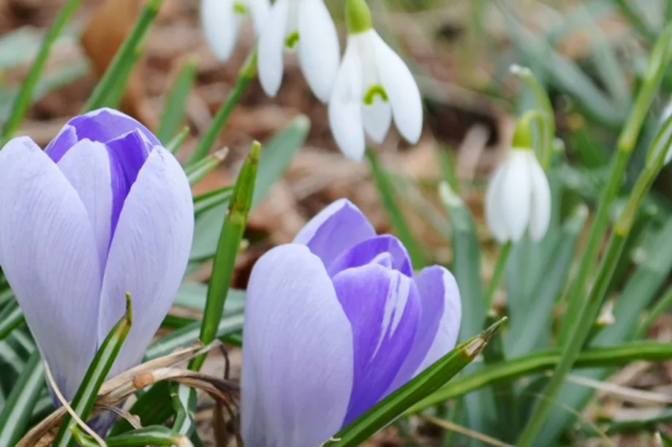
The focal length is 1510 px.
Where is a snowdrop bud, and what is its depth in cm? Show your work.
Pixel: (518, 191)
Edges: (515, 239), (525, 114)
Size in pixels = sqrt((525 - 515)**2 + (239 - 114)**2) = 125 px
Actual size ~ 2.6 cm
Distance from the camera = focal length * actual size / size in pixels = 1510 * 2.6 / 125 = 31.4 cm
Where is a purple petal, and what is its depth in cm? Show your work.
Pixel: (147, 254)
Edges: (118, 372), (169, 153)
Size in pixels = sqrt((169 - 118)**2 + (372 - 153)**2) = 225 px
Actual size ~ 3.4 cm
Distance from the camera = focal length * actual size / size in pixels = 1510 * 3.4 / 225 = 22.8 cm
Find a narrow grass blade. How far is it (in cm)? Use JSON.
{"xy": [581, 362], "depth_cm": 29.7}
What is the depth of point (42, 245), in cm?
22.2
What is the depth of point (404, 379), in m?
0.239
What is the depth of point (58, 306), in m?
0.227
